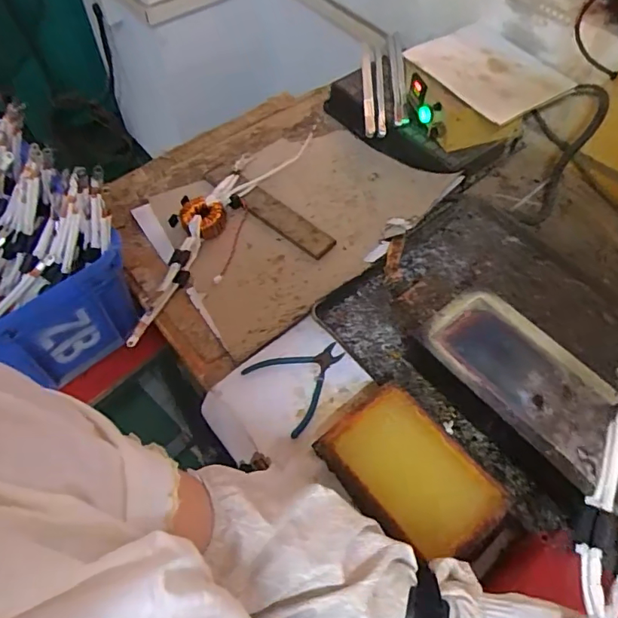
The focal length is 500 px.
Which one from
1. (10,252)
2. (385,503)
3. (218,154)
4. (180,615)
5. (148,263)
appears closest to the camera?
(180,615)

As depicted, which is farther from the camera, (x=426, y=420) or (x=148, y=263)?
(x=148, y=263)

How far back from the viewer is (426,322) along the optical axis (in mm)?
687

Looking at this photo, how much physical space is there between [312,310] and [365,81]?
1.833ft

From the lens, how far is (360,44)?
122.3cm

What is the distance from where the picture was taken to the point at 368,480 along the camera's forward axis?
61.6 cm

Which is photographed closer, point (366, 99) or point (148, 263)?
point (148, 263)

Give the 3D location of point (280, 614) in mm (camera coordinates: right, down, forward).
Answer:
(-21, 230, 376)

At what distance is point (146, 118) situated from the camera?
1.883m

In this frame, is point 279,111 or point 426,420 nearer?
point 426,420

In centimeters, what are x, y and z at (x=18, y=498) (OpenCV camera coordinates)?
(-12.2, 8.0, 21.1)

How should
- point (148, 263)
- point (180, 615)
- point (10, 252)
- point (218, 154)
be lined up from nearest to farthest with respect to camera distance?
point (180, 615), point (10, 252), point (148, 263), point (218, 154)

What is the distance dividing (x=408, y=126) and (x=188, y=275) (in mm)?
523

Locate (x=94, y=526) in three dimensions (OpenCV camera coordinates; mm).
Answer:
(-103, 105, 241)

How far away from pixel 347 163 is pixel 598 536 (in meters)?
0.788

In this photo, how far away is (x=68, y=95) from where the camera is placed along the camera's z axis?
1841mm

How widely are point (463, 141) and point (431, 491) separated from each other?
647 millimetres

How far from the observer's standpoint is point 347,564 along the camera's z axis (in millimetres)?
407

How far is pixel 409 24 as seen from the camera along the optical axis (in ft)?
4.262

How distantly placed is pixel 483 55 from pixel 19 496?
1030 millimetres

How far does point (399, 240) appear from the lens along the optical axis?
84.3 cm

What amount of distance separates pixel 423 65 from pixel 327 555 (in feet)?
2.973

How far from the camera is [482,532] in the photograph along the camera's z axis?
0.562 meters
